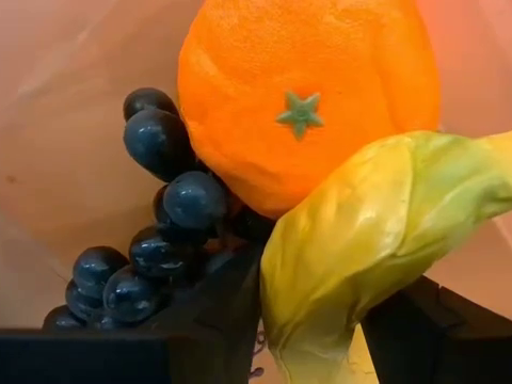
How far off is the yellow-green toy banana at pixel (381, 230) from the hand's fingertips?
around 4.8 centimeters
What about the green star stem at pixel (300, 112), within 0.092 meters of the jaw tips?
yep
